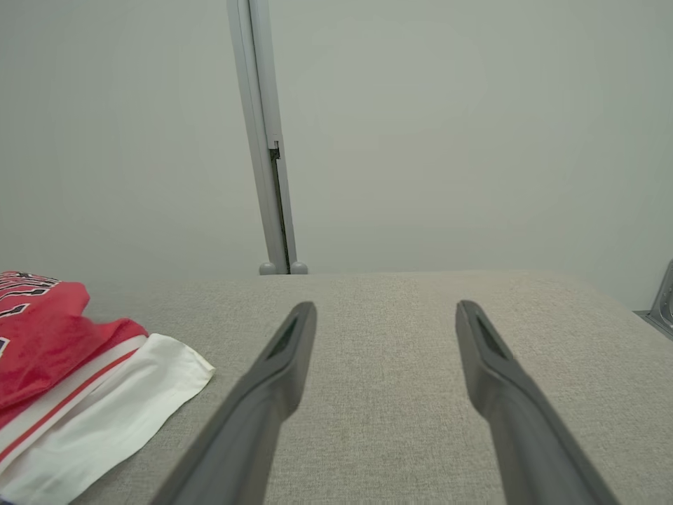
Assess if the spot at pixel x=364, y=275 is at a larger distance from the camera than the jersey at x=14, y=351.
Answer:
yes
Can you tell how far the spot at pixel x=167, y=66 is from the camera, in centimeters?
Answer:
roughly 70 centimeters
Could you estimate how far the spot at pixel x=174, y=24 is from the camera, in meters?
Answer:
roughly 0.68 meters
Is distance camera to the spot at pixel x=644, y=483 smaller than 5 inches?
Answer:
no
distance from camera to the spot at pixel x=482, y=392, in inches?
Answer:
roughly 3 inches
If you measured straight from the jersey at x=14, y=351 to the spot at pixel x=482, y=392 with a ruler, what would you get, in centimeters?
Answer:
roughly 28 centimeters
